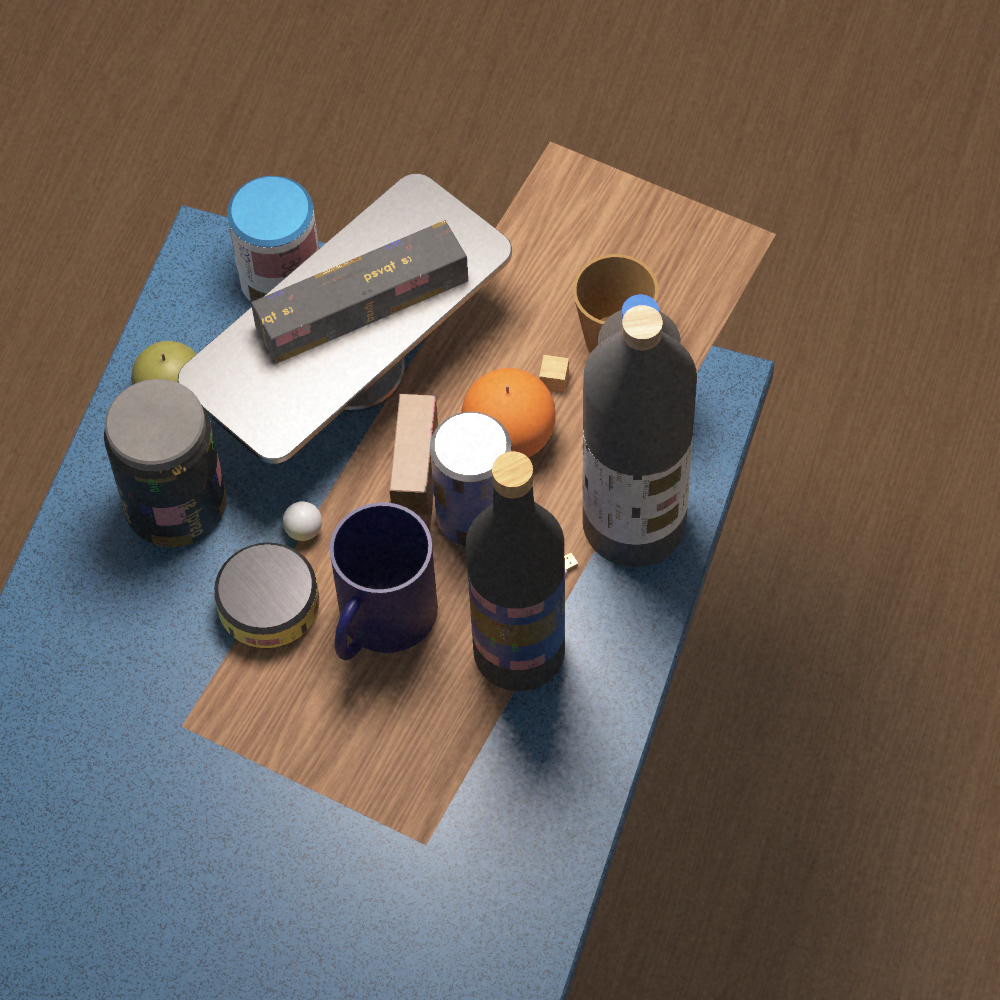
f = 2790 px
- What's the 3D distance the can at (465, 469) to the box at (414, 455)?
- 0.08 m
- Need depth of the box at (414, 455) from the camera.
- 2.32 m
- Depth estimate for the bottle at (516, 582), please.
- 2.12 m
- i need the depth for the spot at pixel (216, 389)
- 2.33 m
